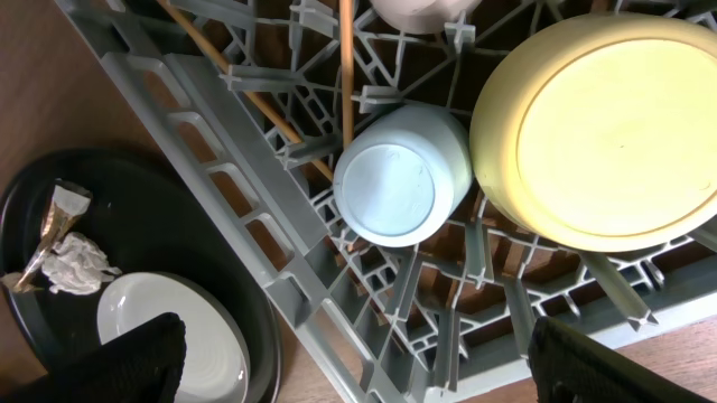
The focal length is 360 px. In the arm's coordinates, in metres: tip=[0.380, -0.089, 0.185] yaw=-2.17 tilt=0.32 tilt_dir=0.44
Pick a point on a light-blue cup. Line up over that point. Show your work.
Light-blue cup: at (398, 185)
Going straight down, the gripper lands at: (404, 228)
Gap right in the picture ≈ -0.003 m
Gap up in the picture ≈ 0.021 m
Picture right, in the arm's axes = (cos(yaw), sin(yaw)) = (cos(-2.17), sin(-2.17)) = (-0.564, -0.826)
Picture up, in the arm's axes = (-sin(yaw), cos(yaw)) = (0.826, -0.564)
Move = gap right · picture right + gap up · picture up = -0.003 · (-0.564, -0.826) + 0.021 · (0.826, -0.564) = (0.019, -0.009) m
Target = tip + move = (0.380, -0.089) + (0.019, -0.009) = (0.399, -0.098) m
Length of the move = √(0.019² + (-0.009)²) = 0.021 m
Lined up before the move (within 0.02 m)? 0.021 ≥ 0.02, so no
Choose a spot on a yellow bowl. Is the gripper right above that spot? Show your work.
Yellow bowl: at (606, 124)
Going straight down, the gripper lands at: (404, 228)
Gap right in the picture ≈ 0.081 m
Gap up in the picture ≈ 0.049 m
Picture right, in the arm's axes = (cos(yaw), sin(yaw)) = (cos(-2.17), sin(-2.17)) = (-0.564, -0.826)
Picture up, in the arm's axes = (-sin(yaw), cos(yaw)) = (0.826, -0.564)
Move = gap right · picture right + gap up · picture up = 0.081 · (-0.564, -0.826) + 0.049 · (0.826, -0.564) = (-0.005, -0.095) m
Target = tip + move = (0.380, -0.089) + (-0.005, -0.095) = (0.375, -0.184) m
Length of the move = √((-0.005)² + (-0.095)²) = 0.095 m
Lined up (within 0.02 m)? 0.095 ≥ 0.02, so no
